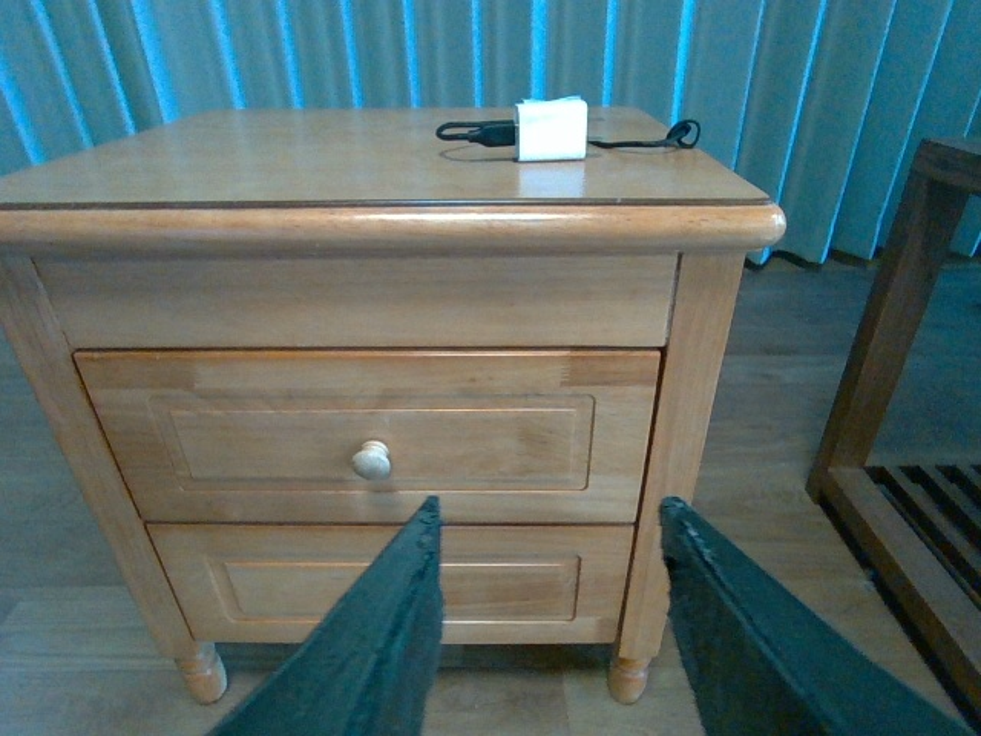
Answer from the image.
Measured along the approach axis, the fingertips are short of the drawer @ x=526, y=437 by 259 millimetres.
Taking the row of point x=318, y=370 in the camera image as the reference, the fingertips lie below it.
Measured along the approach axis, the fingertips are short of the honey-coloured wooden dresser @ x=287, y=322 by 258 millimetres.
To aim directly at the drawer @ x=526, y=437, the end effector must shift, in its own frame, down.
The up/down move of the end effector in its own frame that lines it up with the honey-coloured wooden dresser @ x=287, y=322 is 87 millimetres down.
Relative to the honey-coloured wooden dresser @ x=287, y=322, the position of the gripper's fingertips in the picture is lower.
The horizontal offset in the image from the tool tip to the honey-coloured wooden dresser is 132 millimetres left.
